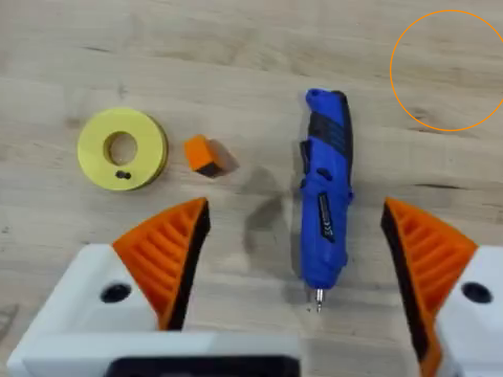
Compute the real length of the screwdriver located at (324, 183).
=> 202 millimetres
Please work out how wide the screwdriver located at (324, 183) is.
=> 53 millimetres
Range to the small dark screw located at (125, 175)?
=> 397 millimetres
